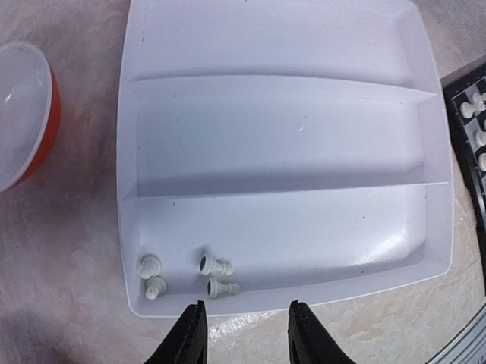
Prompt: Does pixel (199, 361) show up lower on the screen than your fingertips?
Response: yes

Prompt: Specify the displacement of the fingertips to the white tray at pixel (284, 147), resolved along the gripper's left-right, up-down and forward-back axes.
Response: 3.1 centimeters to the right, then 2.1 centimeters up, then 13.5 centimeters forward

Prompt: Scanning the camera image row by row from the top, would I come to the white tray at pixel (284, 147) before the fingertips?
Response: yes

